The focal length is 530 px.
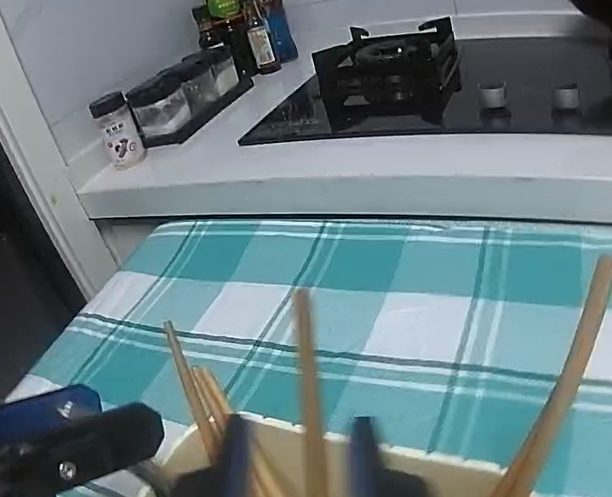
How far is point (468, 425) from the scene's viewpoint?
0.326 m

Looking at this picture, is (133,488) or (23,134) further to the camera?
(23,134)

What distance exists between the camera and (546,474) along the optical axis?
0.915 feet

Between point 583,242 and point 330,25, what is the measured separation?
0.790 m

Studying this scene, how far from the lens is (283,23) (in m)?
1.023

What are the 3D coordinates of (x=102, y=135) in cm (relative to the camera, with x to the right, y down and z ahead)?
(-30.3, -17.3, 73.1)

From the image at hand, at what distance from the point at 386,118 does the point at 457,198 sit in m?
0.181

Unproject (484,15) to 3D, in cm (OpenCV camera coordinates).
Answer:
(33.9, -44.9, 88.8)

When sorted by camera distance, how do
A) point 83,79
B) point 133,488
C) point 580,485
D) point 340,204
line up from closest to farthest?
point 580,485, point 133,488, point 340,204, point 83,79

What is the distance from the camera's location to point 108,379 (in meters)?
0.462

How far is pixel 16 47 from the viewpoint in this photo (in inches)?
24.58

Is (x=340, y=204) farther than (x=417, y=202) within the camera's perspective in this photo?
Yes

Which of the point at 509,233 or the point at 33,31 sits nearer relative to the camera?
the point at 509,233

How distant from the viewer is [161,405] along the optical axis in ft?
1.364

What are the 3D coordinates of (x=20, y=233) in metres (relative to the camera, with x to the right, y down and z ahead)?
(-0.458, -0.031, 0.750)

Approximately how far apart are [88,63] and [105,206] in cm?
24.0

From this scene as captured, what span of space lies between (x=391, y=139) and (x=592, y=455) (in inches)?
16.19

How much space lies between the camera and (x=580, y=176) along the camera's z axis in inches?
17.15

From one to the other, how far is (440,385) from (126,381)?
0.281 metres

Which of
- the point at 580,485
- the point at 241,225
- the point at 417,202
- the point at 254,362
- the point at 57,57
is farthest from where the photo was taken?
the point at 57,57

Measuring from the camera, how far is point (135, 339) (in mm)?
501

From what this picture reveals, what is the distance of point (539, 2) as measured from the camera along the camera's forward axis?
2.762 feet

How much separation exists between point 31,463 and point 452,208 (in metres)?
0.463
